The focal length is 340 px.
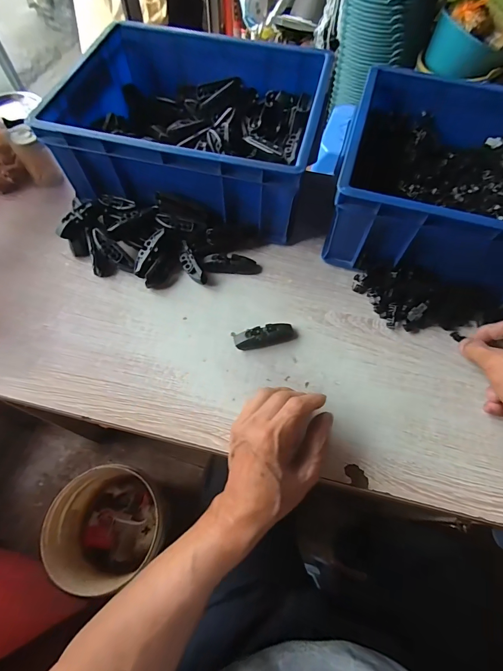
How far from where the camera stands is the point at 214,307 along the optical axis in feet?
1.454

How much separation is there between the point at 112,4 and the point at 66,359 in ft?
5.940

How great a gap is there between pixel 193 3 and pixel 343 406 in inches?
84.82

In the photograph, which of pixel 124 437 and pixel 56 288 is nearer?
pixel 56 288

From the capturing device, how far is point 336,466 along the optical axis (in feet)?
1.173

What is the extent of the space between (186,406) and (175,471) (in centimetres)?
78.1

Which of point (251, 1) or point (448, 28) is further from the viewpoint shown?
point (251, 1)

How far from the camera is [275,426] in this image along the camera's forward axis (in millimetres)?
300

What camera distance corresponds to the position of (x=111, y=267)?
0.456 meters

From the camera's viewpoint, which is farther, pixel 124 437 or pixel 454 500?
pixel 124 437

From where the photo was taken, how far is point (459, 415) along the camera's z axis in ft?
1.255

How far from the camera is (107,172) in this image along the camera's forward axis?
0.446 m

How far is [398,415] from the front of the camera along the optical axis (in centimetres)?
38.3

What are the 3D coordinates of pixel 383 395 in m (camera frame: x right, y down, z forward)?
(0.153, 0.070, 0.394)

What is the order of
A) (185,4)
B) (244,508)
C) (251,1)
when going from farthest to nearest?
(185,4), (251,1), (244,508)

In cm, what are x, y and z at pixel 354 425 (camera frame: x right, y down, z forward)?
(11.5, 10.1, 38.0)

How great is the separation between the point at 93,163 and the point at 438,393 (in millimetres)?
515

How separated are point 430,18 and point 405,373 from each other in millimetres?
1366

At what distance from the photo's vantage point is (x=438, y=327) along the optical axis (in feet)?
1.413

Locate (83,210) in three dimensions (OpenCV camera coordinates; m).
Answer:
(-0.229, -0.171, 0.465)

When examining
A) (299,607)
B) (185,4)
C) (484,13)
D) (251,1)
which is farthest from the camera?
(185,4)

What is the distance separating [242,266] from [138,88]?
1.234 ft

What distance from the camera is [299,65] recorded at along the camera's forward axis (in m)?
0.492
